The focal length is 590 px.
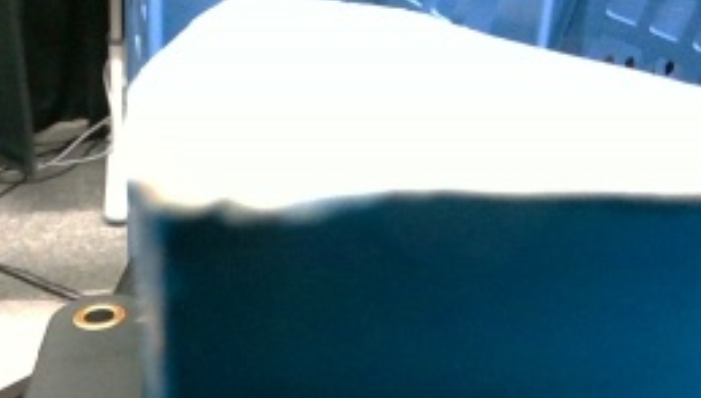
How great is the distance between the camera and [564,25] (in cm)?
24.0

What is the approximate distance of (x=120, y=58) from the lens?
1.662m

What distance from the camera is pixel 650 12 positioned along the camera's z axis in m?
0.208

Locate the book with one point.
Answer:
[491,361]

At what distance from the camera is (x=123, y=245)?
4.873 ft

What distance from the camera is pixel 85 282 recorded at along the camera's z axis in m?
1.322

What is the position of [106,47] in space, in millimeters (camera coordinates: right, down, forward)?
(-758, -471, 1777)

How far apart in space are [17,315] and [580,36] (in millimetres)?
1286

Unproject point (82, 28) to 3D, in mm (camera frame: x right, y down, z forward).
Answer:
(-835, -531, 1772)

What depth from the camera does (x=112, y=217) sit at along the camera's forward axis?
1.554 meters

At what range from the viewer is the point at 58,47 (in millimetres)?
1768

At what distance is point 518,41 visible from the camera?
0.461ft
